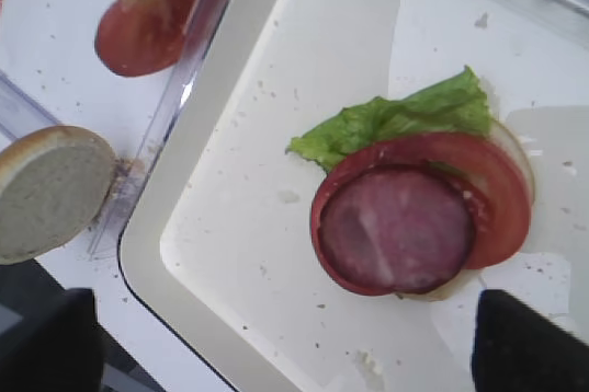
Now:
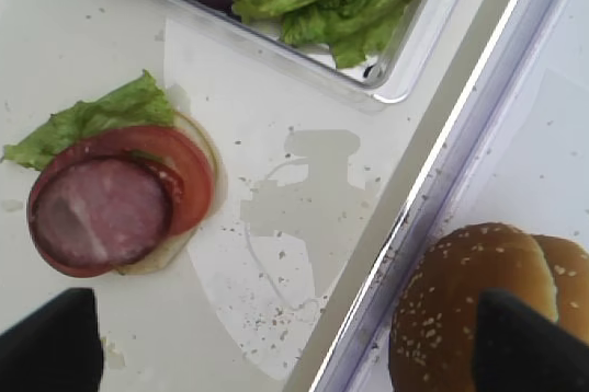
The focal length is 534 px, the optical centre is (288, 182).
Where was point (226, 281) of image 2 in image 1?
hidden
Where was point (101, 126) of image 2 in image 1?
[400, 128]
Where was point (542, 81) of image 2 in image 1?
out of view
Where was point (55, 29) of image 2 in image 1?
[357, 10]
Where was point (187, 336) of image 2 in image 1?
[460, 379]
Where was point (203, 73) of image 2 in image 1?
[533, 70]
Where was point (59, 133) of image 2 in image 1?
[349, 129]
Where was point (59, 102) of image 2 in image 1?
[351, 93]
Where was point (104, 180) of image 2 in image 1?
[401, 194]
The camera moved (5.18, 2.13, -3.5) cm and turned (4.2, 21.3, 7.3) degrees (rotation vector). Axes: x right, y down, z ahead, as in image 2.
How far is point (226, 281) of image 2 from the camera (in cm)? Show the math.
Match in image 1: hidden, so can't triangulate
Depth: about 28.8 cm
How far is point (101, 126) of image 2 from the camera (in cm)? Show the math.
Match in image 1: (400, 128)
Lens distortion: small
With the camera's turn undone = (400, 128) rotated by (-4.2, -21.3, -7.3) degrees = (194, 167)
Disparity in x = 194 - 101 = 93 px
Pixels from centre = 194 - 288 = -94 px
Depth = (focal length * move right - pixels from centre * move ahead) / disparity = (534 * 5.18 - (-94) * (-3.5)) / 93 = (2766.12 - 329) / 93 = 2437.12 / 93 = 26.2 cm
